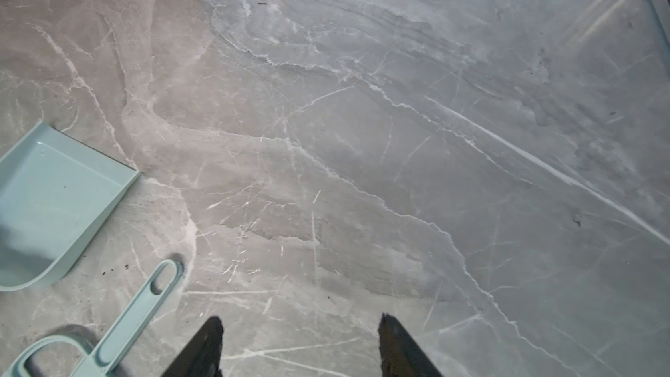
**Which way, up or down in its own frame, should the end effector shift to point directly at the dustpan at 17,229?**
Down

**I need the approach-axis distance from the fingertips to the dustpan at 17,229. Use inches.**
5.2 inches

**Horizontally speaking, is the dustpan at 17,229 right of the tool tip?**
No

